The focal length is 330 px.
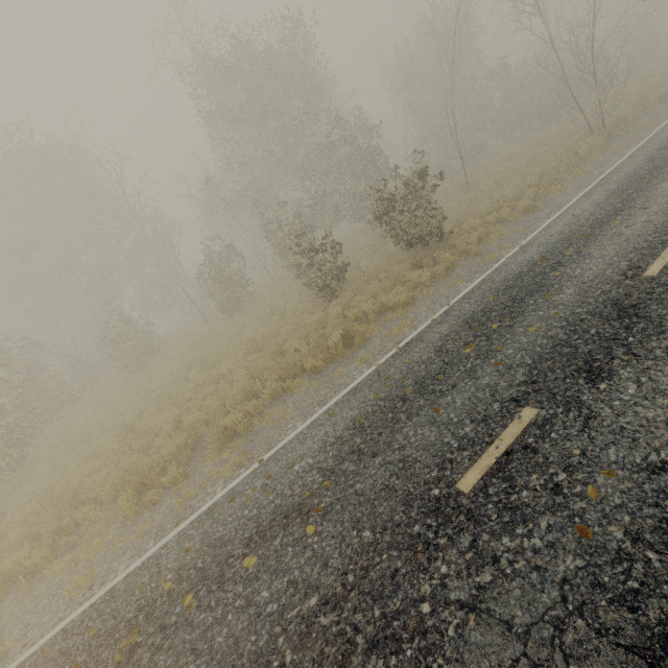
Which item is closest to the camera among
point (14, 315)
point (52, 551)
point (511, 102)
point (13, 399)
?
point (52, 551)

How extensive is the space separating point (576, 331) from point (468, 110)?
32.4 meters

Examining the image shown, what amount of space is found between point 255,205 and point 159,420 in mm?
15143

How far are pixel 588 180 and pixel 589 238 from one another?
642cm

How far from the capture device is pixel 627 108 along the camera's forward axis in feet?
68.4

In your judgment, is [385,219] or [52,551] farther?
[385,219]

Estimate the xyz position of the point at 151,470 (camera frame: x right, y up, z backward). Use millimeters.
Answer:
(-4580, -3425, -8398)

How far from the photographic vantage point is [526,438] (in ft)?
13.4

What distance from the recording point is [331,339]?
933 cm

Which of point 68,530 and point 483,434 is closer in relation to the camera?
point 483,434

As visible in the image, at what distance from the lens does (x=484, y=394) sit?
506 cm

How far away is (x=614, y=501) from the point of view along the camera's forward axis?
3.11 m

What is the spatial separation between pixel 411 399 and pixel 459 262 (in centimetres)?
703

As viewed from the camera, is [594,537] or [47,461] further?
[47,461]

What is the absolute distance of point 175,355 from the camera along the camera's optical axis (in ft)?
66.1

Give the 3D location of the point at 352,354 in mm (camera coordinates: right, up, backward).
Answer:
(490, -547, -8969)

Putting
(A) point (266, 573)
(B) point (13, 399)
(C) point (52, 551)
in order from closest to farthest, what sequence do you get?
(A) point (266, 573), (C) point (52, 551), (B) point (13, 399)

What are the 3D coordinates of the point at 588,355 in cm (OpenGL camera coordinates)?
(360, -30, -473)

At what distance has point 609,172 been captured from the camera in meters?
11.2

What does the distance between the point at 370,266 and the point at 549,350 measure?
420 inches

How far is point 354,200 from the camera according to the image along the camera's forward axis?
23.3 meters

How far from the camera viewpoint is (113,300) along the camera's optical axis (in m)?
25.5
